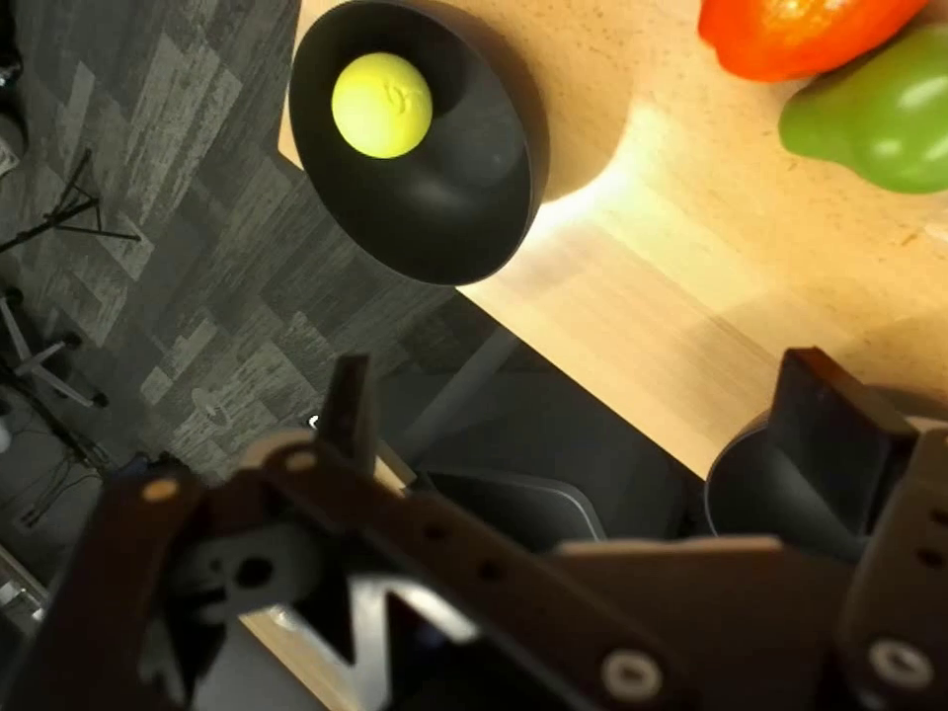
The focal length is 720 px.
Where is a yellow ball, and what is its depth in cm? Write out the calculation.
Pixel: (382, 100)
Endpoints: (382, 53), (382, 157)
Span in the image = 157 - 53 = 104 px
Actual span: about 5.8 cm
Distance from the camera = focal length * actual span / span in the image = 720 * 5.8 / 104 = 40.2 cm
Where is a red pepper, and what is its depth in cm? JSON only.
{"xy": [781, 40], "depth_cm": 28.4}
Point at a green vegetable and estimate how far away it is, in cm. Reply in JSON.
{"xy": [913, 117], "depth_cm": 27.2}
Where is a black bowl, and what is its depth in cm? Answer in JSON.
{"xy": [434, 205], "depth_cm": 49.9}
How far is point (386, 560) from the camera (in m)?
0.089
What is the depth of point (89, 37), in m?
1.931
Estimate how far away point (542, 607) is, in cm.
7.8
